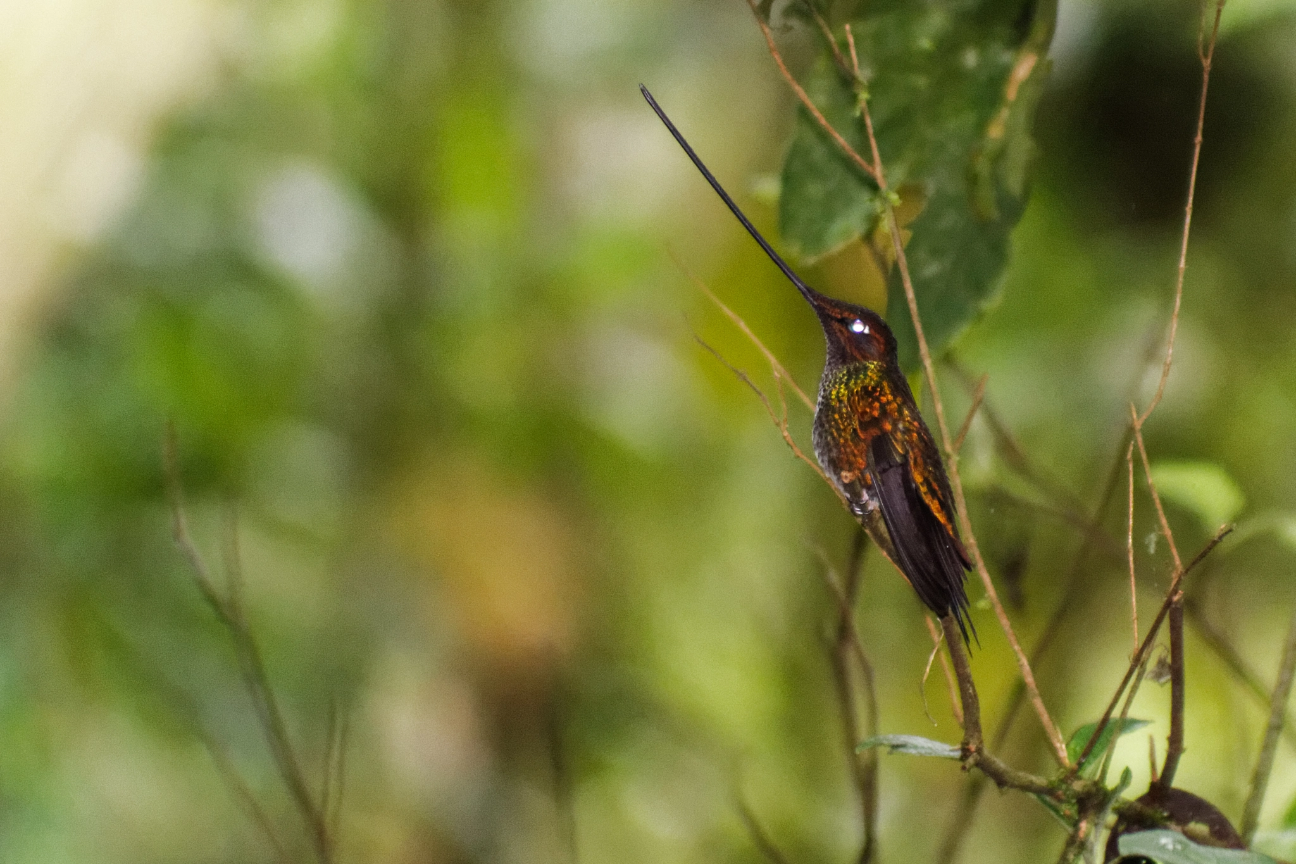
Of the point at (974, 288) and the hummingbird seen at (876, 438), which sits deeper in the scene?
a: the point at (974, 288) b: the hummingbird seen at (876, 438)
a
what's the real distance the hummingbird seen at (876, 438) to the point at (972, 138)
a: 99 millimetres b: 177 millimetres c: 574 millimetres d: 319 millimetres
b
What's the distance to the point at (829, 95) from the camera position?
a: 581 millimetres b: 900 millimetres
a
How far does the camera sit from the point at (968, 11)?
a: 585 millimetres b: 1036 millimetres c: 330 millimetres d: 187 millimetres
a
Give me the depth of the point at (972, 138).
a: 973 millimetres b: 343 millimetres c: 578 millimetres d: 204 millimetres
c
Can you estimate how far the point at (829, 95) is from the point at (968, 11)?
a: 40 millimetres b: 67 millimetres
b
